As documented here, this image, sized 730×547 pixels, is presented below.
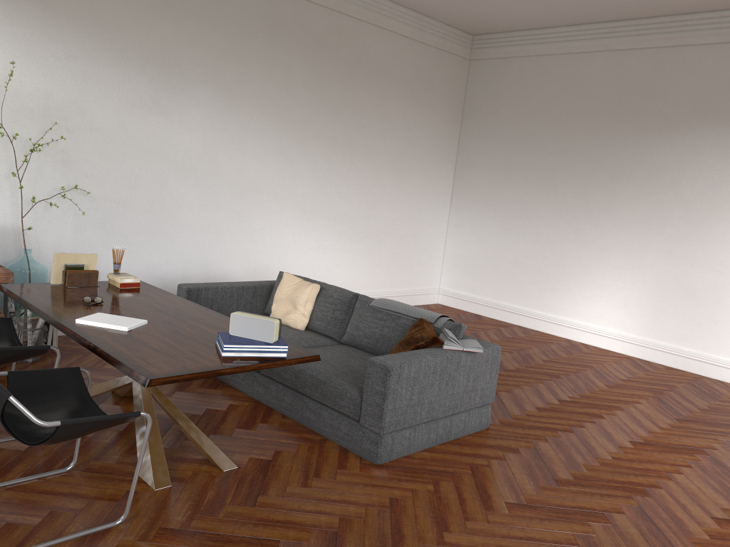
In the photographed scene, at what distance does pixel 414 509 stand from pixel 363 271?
17.5ft

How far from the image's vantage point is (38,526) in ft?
9.50

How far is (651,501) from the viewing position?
3.87 metres

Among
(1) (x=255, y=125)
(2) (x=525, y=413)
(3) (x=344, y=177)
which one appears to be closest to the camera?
(2) (x=525, y=413)

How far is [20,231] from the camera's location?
18.0ft

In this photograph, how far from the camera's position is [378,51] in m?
8.00

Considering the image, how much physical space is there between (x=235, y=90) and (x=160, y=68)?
86 centimetres

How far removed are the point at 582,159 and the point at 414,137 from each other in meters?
2.24

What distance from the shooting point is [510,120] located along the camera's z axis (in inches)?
347

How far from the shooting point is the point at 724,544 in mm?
3444

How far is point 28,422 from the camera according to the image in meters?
3.00

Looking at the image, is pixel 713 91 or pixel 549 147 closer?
pixel 713 91

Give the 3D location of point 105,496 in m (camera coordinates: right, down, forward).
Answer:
(-1.32, 1.06, 3.22)

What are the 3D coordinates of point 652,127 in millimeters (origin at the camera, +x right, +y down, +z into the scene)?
(3400, -1886, 7471)

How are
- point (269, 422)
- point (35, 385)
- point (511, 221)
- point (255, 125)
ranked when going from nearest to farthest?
point (35, 385), point (269, 422), point (255, 125), point (511, 221)

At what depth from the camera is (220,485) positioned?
136 inches

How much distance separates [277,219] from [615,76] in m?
4.49

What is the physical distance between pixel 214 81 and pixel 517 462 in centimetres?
476

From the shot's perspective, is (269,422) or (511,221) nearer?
(269,422)

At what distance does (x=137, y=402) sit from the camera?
12.5 feet

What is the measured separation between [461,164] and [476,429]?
562cm

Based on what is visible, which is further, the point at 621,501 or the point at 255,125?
the point at 255,125

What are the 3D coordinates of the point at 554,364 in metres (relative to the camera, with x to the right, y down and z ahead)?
(2.08, 0.84, 6.91)
